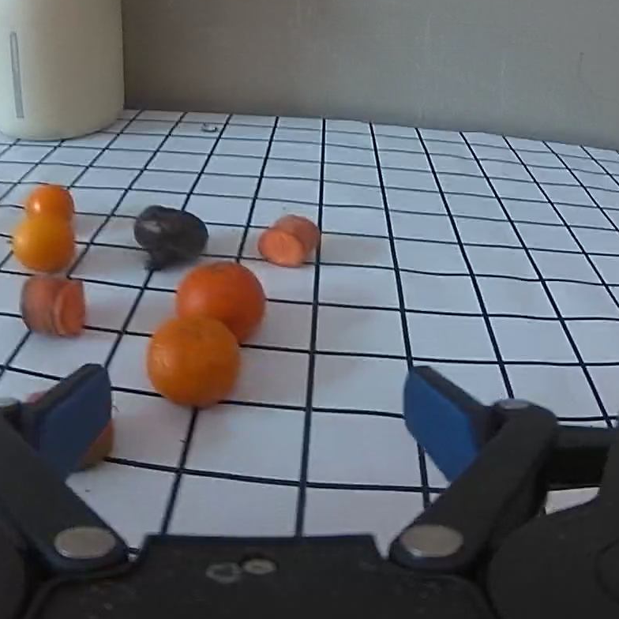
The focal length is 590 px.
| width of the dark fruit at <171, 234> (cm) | 4.0 |
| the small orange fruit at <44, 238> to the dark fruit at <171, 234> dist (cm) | 7.3 |
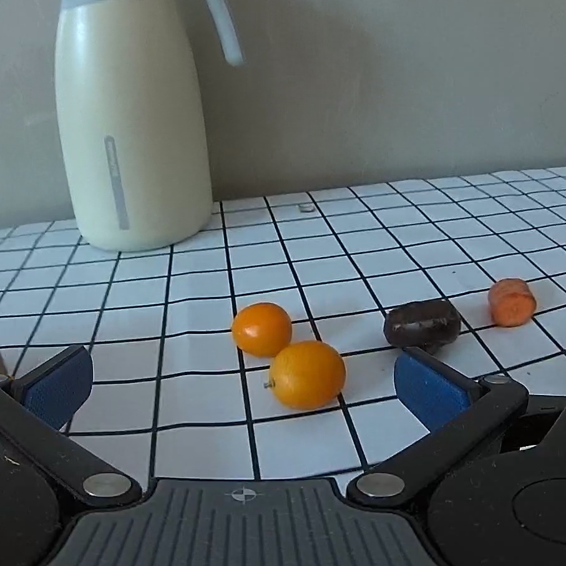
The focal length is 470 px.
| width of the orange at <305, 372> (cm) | 3.6 |
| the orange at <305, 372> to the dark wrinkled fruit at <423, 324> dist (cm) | 7.1 |
